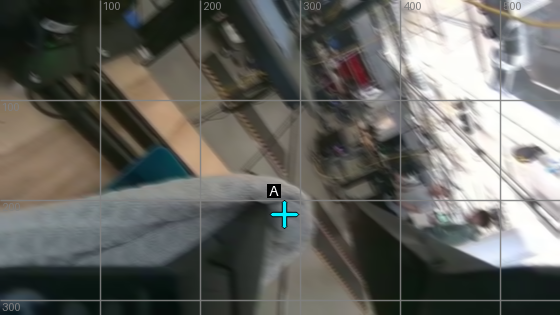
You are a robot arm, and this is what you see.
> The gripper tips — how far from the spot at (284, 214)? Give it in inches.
0.5 inches.
